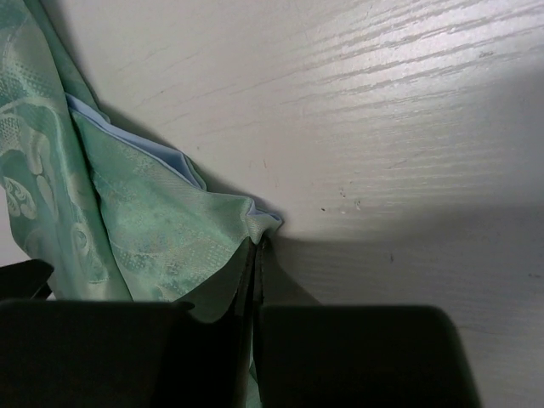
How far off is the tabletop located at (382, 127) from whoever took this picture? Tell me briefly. The z-distance from the camera to the tabletop located at (382, 127) is 4.2 in.
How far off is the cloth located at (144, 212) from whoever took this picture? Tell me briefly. The z-distance from the camera to the cloth located at (144, 212) is 6.8 in.
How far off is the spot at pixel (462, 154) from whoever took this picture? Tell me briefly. The z-distance from the camera to the spot at pixel (462, 154) is 3.8 in.
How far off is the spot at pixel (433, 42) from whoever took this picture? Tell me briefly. The z-distance from the camera to the spot at pixel (433, 42) is 3.6 in.
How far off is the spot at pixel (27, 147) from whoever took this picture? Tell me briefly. The z-distance from the camera to the spot at pixel (27, 147) is 8.0 in.
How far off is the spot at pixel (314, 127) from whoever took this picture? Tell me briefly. The z-distance from the camera to the spot at pixel (314, 127) is 4.7 in.
